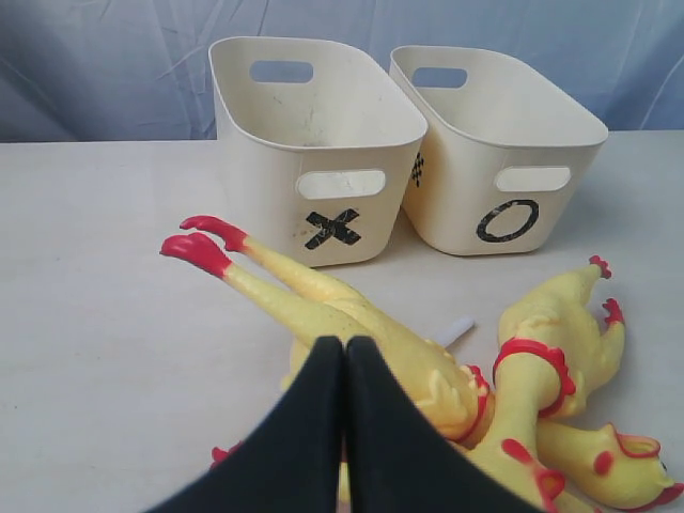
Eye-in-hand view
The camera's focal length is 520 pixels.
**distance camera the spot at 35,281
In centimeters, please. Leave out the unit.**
46.1

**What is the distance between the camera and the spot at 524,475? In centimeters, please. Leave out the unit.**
27.0

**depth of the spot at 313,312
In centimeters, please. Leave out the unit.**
30.7

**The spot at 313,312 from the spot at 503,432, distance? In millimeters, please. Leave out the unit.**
126

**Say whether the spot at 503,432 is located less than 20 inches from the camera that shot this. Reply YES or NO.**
YES.

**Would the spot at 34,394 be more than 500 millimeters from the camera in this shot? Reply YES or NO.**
NO.

